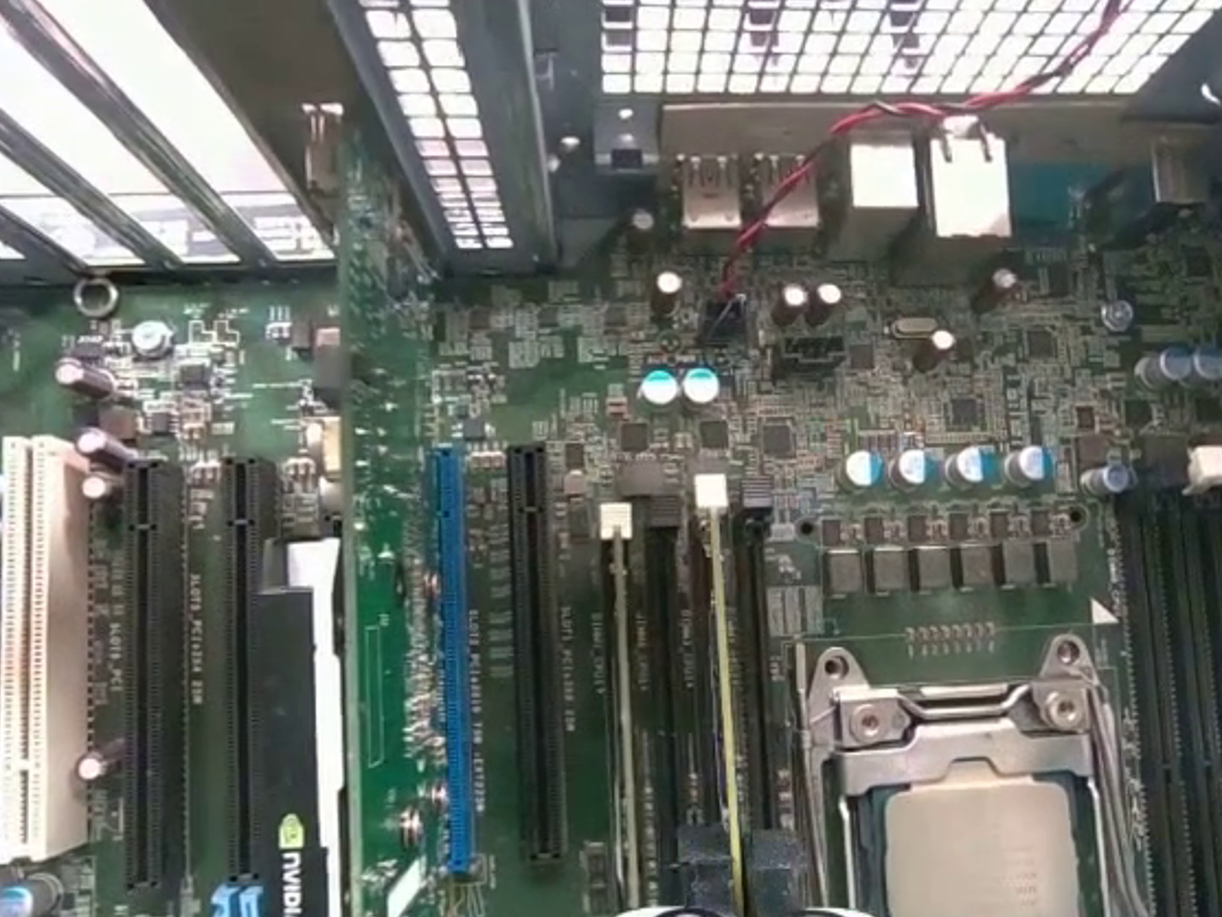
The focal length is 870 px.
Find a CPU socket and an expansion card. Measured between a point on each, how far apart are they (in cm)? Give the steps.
CPU socket: pixel (981, 852), depth ≈ 19.2 cm
Expansion card: pixel (290, 876), depth ≈ 12.2 cm
Offset in the image plane ≈ 12.4 cm
Depth offset = 19.2 - 12.2 = 7.0 cm
Straight-line distance = √(offset in the image plane² + depth offset²) = √(12.4² + 7.0²) = 14.2 cm
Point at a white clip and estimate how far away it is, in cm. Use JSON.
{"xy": [711, 494], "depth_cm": 18.3}
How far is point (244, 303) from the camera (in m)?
0.198
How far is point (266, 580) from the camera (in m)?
0.126
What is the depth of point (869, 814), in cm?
19.3
